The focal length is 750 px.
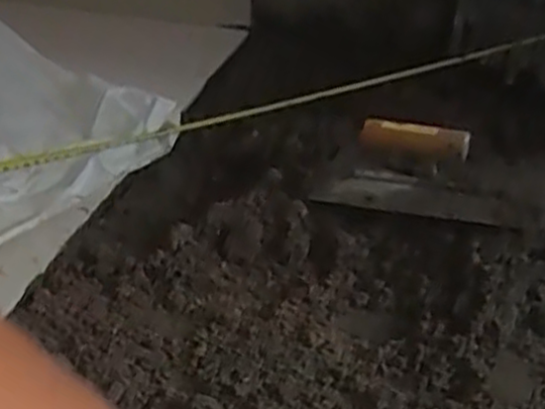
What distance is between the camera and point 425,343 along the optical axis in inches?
24.86

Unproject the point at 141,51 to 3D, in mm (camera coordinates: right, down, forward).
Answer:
(-200, -230, 1169)

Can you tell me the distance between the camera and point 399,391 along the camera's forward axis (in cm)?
59.9

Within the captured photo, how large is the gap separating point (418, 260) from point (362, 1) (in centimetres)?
49.5

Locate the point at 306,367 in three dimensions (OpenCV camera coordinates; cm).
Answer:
(2.8, 13.5, 61.1)

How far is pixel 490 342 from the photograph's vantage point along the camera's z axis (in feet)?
2.07

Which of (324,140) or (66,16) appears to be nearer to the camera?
(324,140)

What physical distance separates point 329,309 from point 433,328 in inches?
3.71

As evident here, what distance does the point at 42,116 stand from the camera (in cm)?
90.4

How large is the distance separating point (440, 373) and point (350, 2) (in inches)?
24.84

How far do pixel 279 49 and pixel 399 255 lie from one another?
1.828 feet

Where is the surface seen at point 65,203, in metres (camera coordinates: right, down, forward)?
(-0.209, -0.001, 0.758)

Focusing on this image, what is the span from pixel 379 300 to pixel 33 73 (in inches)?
21.45

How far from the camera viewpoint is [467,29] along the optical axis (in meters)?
0.98

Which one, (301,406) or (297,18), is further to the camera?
(297,18)

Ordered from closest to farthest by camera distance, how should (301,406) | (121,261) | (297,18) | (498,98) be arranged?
(301,406) → (121,261) → (498,98) → (297,18)

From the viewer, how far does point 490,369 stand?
2.016 ft

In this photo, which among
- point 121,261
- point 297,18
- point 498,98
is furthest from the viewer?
point 297,18

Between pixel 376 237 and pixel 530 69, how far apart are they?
388 mm

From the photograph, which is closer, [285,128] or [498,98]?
[285,128]

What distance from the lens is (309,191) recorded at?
29.18 inches

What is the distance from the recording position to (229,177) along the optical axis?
2.716 feet

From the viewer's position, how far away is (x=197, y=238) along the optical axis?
0.73m
